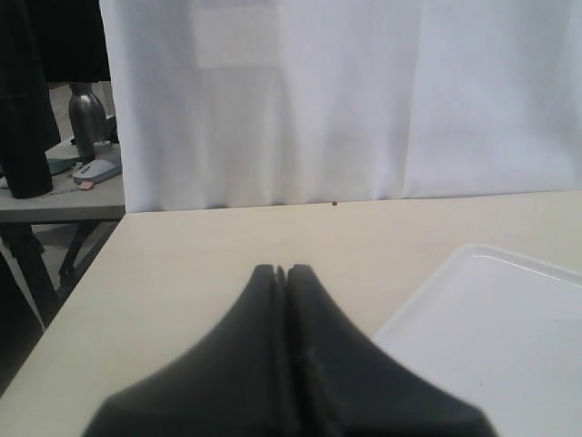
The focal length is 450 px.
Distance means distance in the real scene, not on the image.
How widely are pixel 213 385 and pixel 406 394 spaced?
0.026 metres

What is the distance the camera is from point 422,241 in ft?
1.877

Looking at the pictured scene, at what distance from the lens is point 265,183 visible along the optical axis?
0.687 m

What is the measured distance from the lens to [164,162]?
669 mm

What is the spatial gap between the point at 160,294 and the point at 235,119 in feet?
0.881

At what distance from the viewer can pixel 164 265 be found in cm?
56.1

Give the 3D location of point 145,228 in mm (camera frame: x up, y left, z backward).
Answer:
(-44, 210, -658)

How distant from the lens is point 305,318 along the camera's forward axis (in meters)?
0.088

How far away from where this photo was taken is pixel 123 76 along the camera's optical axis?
0.612m

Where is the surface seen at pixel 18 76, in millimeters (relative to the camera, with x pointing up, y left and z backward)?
(234, 522, -873)

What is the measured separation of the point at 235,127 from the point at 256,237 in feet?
0.537

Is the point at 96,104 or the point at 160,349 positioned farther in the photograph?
the point at 96,104

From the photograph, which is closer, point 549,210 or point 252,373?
point 252,373

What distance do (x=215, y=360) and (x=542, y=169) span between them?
0.738m

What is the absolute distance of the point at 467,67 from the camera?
0.620 meters

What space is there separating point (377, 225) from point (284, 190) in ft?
0.519

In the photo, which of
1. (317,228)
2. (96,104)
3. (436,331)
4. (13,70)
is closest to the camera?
(436,331)

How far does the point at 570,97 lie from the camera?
2.110 ft

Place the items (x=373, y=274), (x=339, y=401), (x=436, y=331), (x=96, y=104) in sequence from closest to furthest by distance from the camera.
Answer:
1. (x=339, y=401)
2. (x=436, y=331)
3. (x=373, y=274)
4. (x=96, y=104)

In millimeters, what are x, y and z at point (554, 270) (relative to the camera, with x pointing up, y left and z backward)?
(-79, -290, -495)

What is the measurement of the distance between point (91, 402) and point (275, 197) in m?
0.392

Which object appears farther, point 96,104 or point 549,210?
point 96,104

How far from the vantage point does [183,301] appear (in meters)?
0.490
